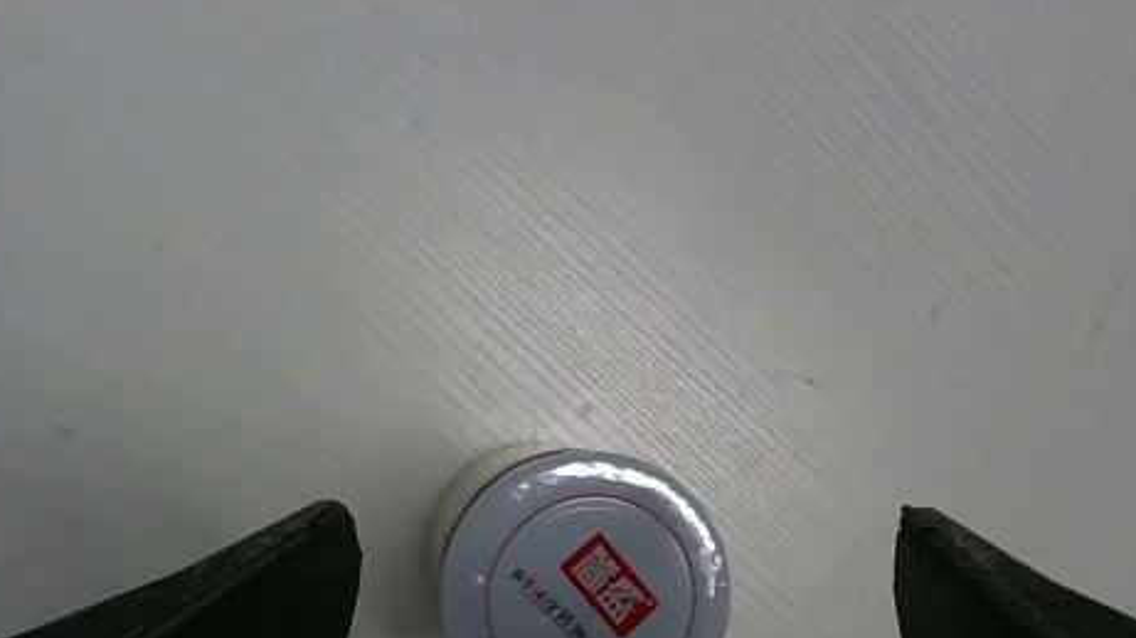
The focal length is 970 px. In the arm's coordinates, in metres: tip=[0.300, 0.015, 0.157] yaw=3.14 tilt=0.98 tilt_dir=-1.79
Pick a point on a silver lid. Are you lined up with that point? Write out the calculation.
Silver lid: at (585, 570)
Spot straight below the gripper: (555, 514)
Error right in the image: about 0.006 m
Error up in the image: about -0.011 m
Image right, in the arm's axes = (cos(yaw), sin(yaw)) = (cos(3.14), sin(3.14)) = (-1.000, 0.002)
Image up, in the arm's axes = (-sin(yaw), cos(yaw)) = (-0.002, -1.000)
Move = error right * image right + error up * image up = 0.006 * (-1.000, 0.002) + (-0.011) * (-0.002, -1.000) = (-0.006, 0.011) m
Goal = tip + move = (0.300, 0.015) + (-0.006, 0.011) = (0.294, 0.026) m
Distance to move = sqrt((-0.006)^2 + 0.011^2) = 0.013 m
Lined up (within 0.02 m)? 0.013 < 0.02, so yes
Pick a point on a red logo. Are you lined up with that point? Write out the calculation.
Red logo: at (622, 599)
Spot straight below the gripper: (555, 514)
Error right in the image: about 0.014 m
Error up in the image: about -0.018 m
Image right, in the arm's axes = (cos(yaw), sin(yaw)) = (cos(3.14), sin(3.14)) = (-1.000, 0.002)
Image up, in the arm's axes = (-sin(yaw), cos(yaw)) = (-0.002, -1.000)
Move = error right * image right + error up * image up = 0.014 * (-1.000, 0.002) + (-0.018) * (-0.002, -1.000) = (-0.014, 0.018) m
Goal = tip + move = (0.300, 0.015) + (-0.014, 0.018) = (0.286, 0.033) m
Distance to move = sqrt((-0.014)^2 + 0.018^2) = 0.023 m
Lined up (within 0.02 m)? 0.023 >= 0.02, so no
